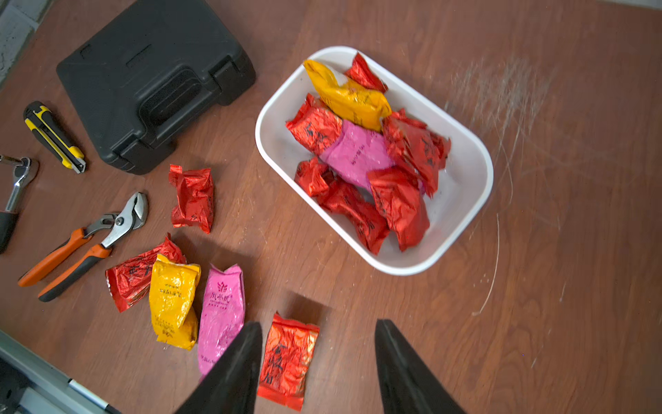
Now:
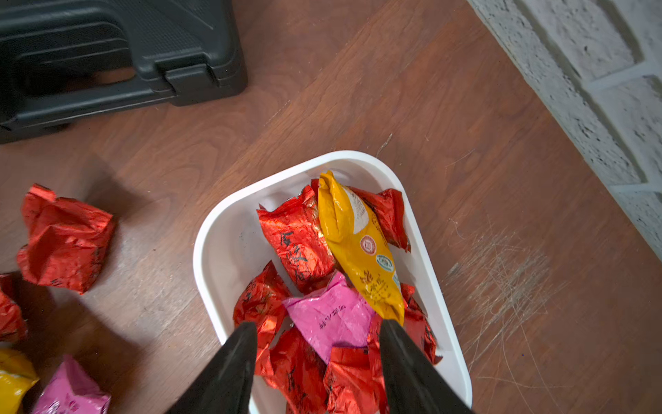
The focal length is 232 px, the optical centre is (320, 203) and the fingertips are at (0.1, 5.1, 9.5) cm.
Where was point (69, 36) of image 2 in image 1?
[169, 87]
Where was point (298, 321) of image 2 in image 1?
[336, 166]
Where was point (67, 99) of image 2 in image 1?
[174, 119]
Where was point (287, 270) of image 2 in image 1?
[319, 153]
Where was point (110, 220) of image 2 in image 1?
[210, 175]
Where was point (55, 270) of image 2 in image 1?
[191, 209]
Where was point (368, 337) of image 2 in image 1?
[389, 156]
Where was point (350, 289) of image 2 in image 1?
[358, 127]
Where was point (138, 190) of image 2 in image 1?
[219, 161]
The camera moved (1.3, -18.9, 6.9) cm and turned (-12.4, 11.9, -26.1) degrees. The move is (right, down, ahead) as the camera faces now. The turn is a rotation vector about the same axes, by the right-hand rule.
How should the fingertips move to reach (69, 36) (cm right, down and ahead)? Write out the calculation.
Match in image 1: (169, 87)
Lens distortion: small
Corrected for the turn = (169, 87) rotated by (12.4, -11.9, 26.1) degrees = (160, -107)
Parallax in y = -107 - 36 = -143 px
Pixels from centre = -107 - 203 = -310 px
Depth = (focal length * move down - pixels from centre * move ahead) / parallax = (232 * (-18.9) - (-310) * 6.9) / (-143) = (-4384.8 - (-2139)) / (-143) = -2245.8 / (-143) = 15.7 cm
Right of the camera ~ -17.0 cm
Down from the camera ~ -10.6 cm
Offset = (right, down, depth) - fingertips = (-17.0, -10.6, 15.7) - (0.1, 5.1, 9.5) = (-17.1, -15.7, 6.2) cm
Would the fingertips close on that exact spot? no
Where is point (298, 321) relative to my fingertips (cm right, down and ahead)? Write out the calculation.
Match in image 1: (336, 166)
Lens distortion: small
Corrected for the turn = (336, 166) rotated by (12.4, -11.9, 26.1) degrees = (316, 114)
Parallax in y = 114 - 321 = -207 px
Pixels from centre = 114 - 203 = -89 px
Depth = (focal length * move down - pixels from centre * move ahead) / parallax = (232 * (-18.9) - (-89) * 6.9) / (-207) = (-4384.8 - (-614.1)) / (-207) = -3770.7 / (-207) = 18.2 cm
Right of the camera ~ -1.7 cm
Down from the camera ~ 8.6 cm
Offset = (right, down, depth) - fingertips = (-1.7, 8.6, 18.2) - (0.1, 5.1, 9.5) = (-1.8, 3.5, 8.7) cm
Would the fingertips close on that exact spot? no
